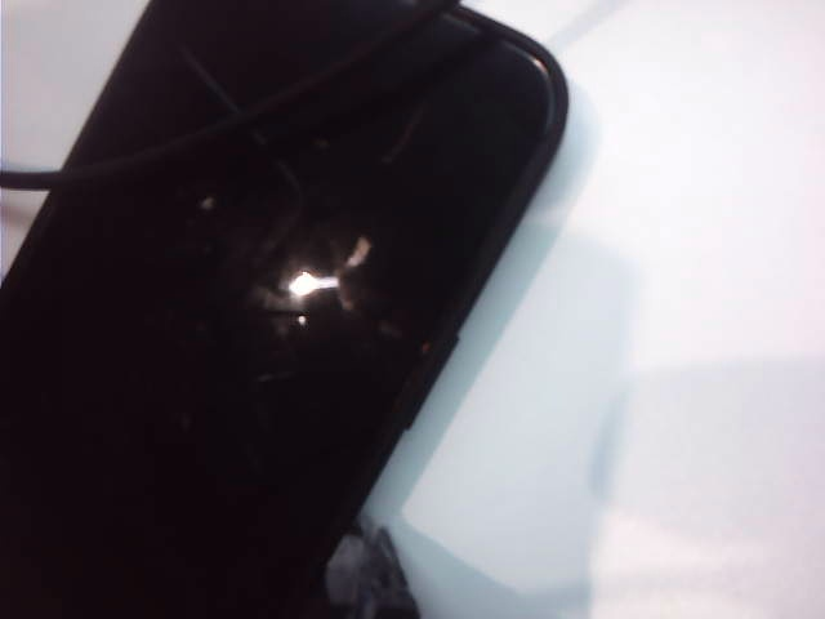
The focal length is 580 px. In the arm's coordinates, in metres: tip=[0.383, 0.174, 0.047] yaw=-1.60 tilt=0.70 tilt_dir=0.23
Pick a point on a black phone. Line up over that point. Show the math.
Black phone: pixel (230, 323)
Spot straight below the gripper: (382, 521)
Offset right in the image ≈ -0.028 m
Offset up in the image ≈ 0.034 m
Image right, in the arm's axes = (cos(yaw), sin(yaw)) = (cos(-1.60), sin(-1.60)) = (-0.029, -1.000)
Image up, in the arm's axes = (-sin(yaw), cos(yaw)) = (1.000, -0.029)
Move = offset right × image right + offset up × image up = -0.028 × (-0.029, -1.000) + 0.034 × (1.000, -0.029) = (0.035, 0.027) m
New position = tip + move = (0.383, 0.174) + (0.035, 0.027) = (0.418, 0.201) m
Distance to move = √(0.035² + 0.027²) = 0.044 m
Lined up before the move (within 0.02 m)? 0.044 ≥ 0.02, so no
